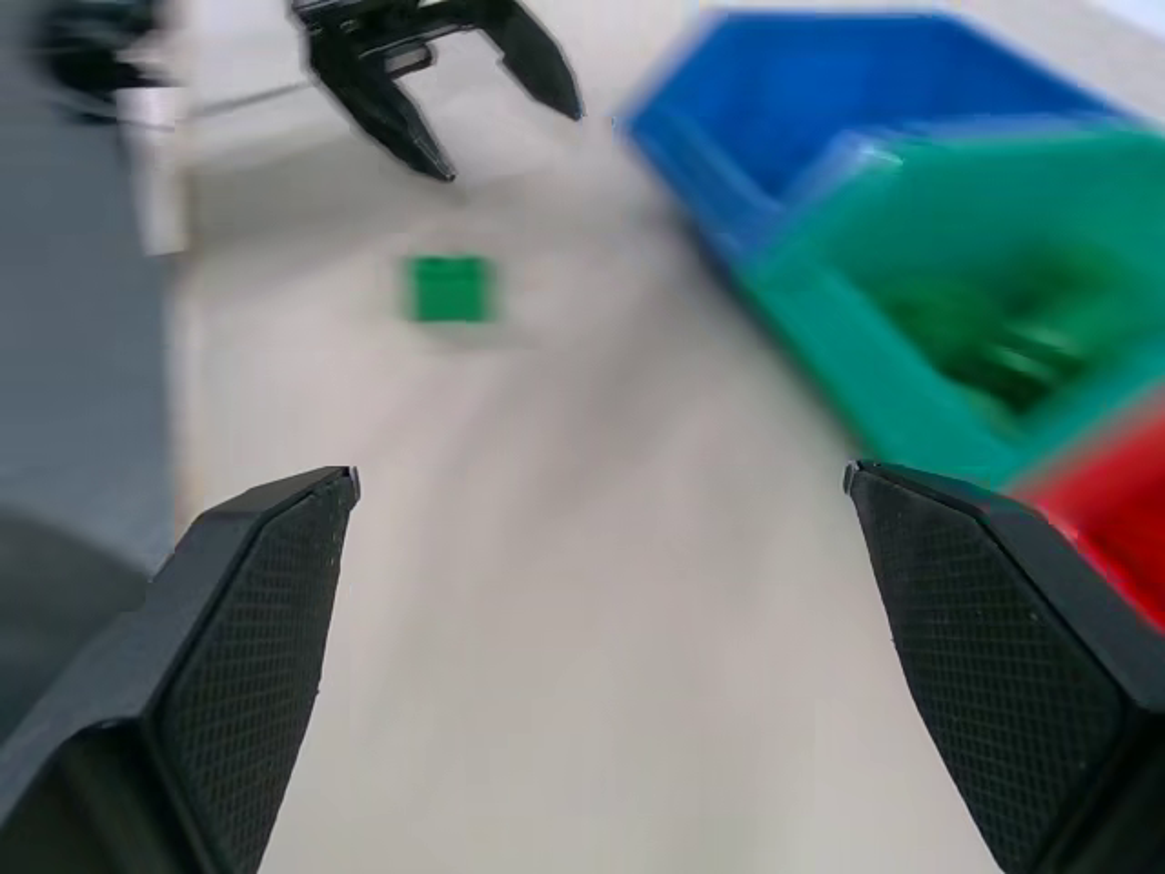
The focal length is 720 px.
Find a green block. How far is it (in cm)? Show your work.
Pixel: (450, 286)
Edge pixels: (412, 289), (490, 289)
Apparent size = 490 - 412 = 78 px
Actual size ≈ 3.0 cm
Distance = focal length · actual size / apparent size = 720 · 3.0 / 78 = 27.7 cm
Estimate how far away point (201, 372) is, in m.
0.249
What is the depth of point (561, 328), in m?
0.287
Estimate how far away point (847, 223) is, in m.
0.245
